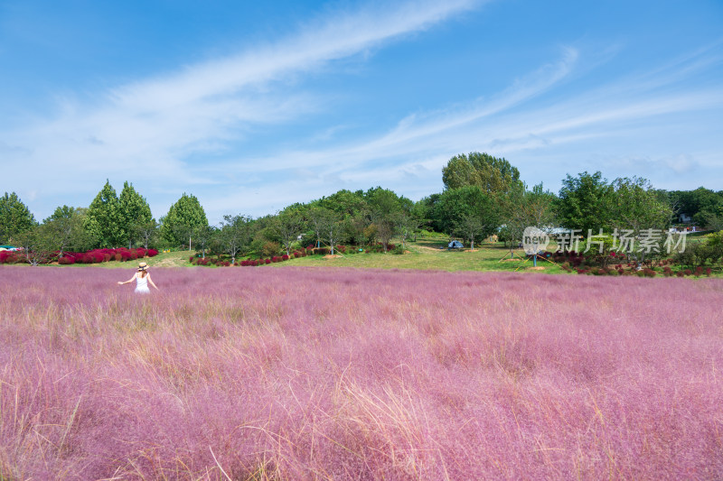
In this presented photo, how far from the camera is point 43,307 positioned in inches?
261

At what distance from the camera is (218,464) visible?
5.71ft

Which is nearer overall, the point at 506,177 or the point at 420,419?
the point at 420,419

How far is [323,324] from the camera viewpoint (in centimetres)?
515

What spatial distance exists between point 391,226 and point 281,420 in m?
40.1

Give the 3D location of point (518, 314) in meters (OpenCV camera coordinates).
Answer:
(2.54, 1.20, 5.75)

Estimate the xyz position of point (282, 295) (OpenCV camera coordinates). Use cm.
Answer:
(-186, 130, 836)

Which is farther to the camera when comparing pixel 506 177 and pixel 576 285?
pixel 506 177

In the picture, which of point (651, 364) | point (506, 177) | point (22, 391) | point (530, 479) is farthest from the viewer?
point (506, 177)

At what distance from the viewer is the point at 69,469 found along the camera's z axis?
1.83 m

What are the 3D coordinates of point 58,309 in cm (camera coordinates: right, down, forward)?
(-550, 126, 644)

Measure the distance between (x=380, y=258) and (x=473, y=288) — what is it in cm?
2513

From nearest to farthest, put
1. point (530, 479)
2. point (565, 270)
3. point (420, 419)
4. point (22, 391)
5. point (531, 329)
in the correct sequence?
point (530, 479), point (420, 419), point (22, 391), point (531, 329), point (565, 270)

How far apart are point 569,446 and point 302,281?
10.9 meters

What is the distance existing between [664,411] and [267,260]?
3411cm

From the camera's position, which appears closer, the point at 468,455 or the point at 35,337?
the point at 468,455

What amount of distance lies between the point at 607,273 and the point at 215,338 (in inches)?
951

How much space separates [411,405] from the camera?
7.14 ft

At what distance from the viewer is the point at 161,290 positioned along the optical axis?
998 centimetres

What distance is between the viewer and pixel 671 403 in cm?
234

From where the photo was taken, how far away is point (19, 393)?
2568 millimetres

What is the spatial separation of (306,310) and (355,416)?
4.45m

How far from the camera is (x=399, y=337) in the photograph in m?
4.05
